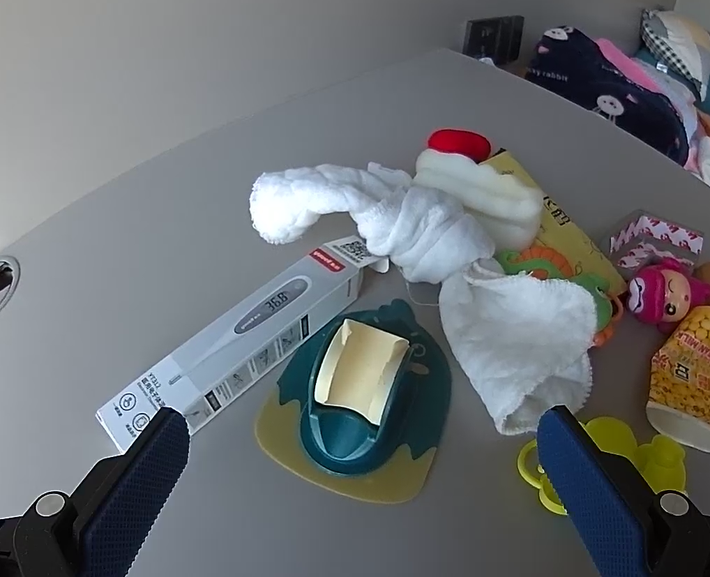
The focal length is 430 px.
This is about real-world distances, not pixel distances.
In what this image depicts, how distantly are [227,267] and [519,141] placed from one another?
0.891 feet

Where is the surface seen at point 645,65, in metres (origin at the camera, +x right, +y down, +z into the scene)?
(1.097, -0.866, 1.202)

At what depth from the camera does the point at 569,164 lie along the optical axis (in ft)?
1.095

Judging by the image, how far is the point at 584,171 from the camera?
328 millimetres

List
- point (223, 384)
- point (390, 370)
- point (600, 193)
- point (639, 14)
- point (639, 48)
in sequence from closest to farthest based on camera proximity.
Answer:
point (390, 370), point (223, 384), point (600, 193), point (639, 14), point (639, 48)

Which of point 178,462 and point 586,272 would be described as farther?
point 586,272

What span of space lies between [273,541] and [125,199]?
0.828 feet

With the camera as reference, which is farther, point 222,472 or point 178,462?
point 222,472

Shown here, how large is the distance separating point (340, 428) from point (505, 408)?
2.74 inches

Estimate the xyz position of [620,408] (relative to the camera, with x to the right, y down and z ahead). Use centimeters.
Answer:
(14.0, 6.2, 19.0)

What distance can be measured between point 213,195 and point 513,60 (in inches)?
23.70

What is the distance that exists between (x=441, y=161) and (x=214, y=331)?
6.37 inches

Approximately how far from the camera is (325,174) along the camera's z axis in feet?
0.690

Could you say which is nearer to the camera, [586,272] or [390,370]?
[390,370]

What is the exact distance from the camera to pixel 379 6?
387 millimetres

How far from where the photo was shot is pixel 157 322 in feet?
0.706

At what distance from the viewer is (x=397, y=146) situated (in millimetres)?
330

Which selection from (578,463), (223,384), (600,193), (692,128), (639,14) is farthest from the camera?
(639,14)

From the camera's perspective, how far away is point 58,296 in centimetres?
22.3

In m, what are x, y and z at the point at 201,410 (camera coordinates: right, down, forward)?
(-0.066, 0.051, 0.170)

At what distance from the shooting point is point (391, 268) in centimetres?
24.4

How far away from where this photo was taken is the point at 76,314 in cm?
21.5

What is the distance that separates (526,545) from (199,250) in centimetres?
23.6
